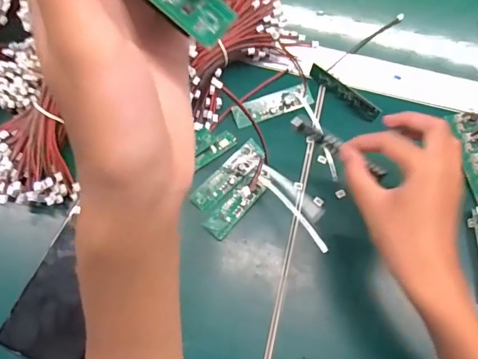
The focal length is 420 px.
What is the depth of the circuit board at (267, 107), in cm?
42.5
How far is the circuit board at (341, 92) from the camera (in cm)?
42.4
